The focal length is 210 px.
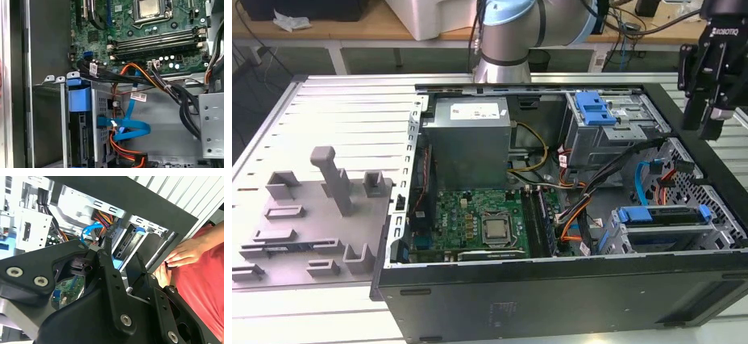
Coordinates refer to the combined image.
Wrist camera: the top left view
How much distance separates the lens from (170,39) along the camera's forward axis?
14.06 inches

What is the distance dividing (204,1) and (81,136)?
29.3 cm

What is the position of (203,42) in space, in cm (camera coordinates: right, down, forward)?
(14.5, -6.5, 34.3)

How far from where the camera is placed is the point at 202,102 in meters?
0.202

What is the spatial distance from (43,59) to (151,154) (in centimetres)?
24.4

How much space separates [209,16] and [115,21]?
0.519 feet

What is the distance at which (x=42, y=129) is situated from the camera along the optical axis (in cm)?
29.7

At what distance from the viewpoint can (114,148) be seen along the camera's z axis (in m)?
0.293

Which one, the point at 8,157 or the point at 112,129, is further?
the point at 8,157

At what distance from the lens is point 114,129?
1.014 ft

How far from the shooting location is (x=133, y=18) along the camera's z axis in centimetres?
38.7

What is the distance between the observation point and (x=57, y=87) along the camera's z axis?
0.293 meters

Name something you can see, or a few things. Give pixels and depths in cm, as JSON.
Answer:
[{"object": "case wall", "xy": [42, 53], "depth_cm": 30.1}]

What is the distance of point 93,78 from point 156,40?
0.418 ft

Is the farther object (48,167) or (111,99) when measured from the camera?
(111,99)

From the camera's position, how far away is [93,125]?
0.817 ft

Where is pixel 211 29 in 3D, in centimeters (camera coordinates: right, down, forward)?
(16.2, -8.8, 35.6)
